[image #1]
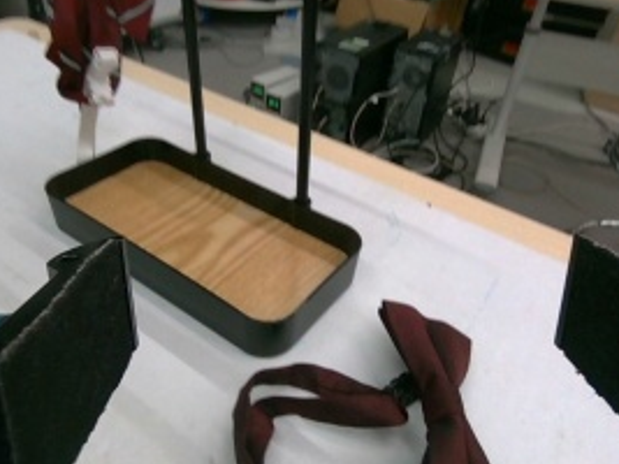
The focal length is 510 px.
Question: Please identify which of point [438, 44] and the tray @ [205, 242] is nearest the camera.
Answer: The tray @ [205, 242] sits closer.

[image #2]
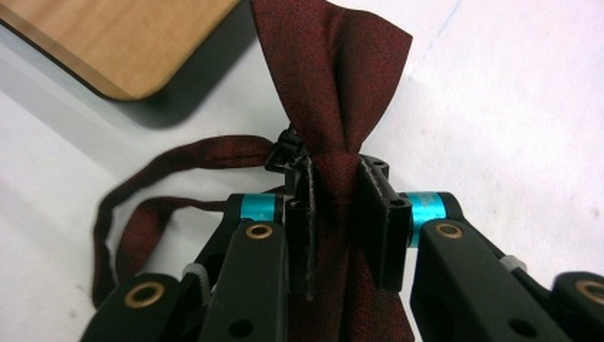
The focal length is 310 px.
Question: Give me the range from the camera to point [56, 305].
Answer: The depth is 0.123 m.

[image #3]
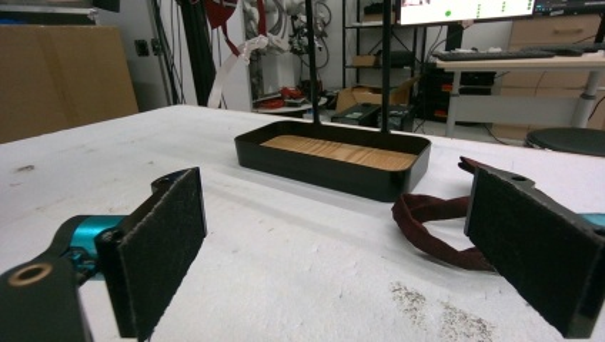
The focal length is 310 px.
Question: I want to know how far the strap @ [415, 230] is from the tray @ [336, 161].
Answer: That's roughly 0.101 m.

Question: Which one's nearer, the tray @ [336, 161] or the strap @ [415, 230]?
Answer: That would be the strap.

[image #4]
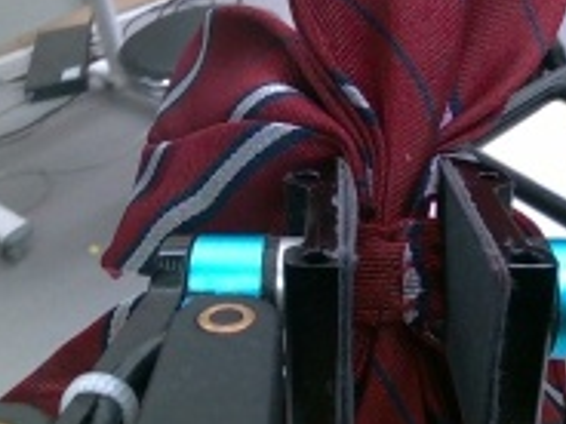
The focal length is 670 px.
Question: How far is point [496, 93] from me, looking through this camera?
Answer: The depth is 0.093 m.

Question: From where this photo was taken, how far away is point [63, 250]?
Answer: About 1.499 m.

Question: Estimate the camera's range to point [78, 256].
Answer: Looks like 1.480 m.

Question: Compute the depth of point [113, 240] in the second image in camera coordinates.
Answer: Approximately 0.130 m.

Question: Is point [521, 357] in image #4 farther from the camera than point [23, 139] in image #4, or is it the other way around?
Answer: Point [23, 139] in image #4 is the more distant one.

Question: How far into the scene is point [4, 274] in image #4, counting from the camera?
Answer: Point [4, 274] in image #4 sits about 1.466 m away.

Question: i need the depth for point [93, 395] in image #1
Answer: I'd say 0.080 m.

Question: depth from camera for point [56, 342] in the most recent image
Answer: 1.303 m or so.

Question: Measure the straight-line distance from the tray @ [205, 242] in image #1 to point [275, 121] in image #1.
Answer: They're about 0.247 m apart.

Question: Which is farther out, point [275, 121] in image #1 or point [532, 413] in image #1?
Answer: It would be point [275, 121] in image #1.

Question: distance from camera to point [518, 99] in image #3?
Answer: It's roughly 1.586 m from the lens.

